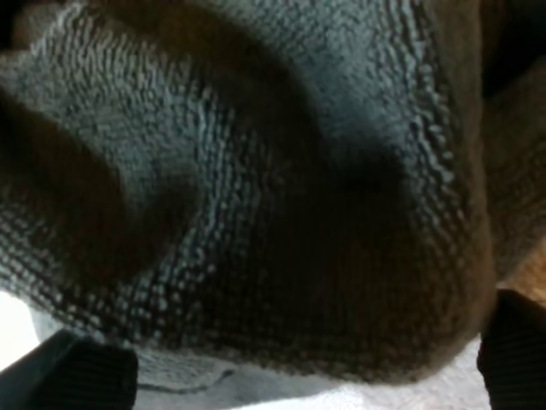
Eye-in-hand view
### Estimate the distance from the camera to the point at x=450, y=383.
around 15.3 cm

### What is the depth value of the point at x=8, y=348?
around 35.0 cm

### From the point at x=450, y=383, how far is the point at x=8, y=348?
around 30.6 cm

